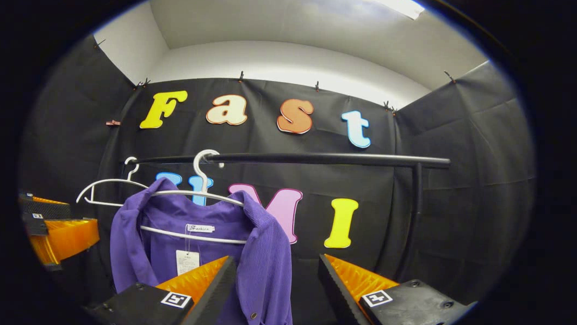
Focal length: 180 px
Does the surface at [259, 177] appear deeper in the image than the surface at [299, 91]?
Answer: No
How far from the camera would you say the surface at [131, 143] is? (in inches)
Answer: About 27.3 in.
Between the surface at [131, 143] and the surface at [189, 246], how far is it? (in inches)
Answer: Roughly 35.0 in in a straight line.
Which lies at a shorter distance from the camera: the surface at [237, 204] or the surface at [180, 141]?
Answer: Looks like the surface at [237, 204].
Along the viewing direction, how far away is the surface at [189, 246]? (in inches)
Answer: Approximately 10.4 in.
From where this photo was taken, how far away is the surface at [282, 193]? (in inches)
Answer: Around 31.7 in.
